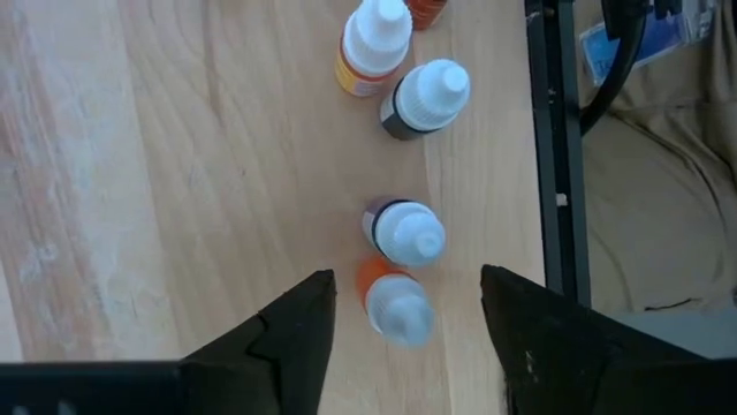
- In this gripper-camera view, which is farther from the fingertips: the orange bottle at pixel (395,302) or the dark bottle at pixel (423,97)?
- The dark bottle
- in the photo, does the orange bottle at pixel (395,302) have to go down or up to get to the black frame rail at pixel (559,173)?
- Up
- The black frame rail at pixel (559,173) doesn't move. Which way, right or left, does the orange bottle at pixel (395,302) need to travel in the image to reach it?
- Right
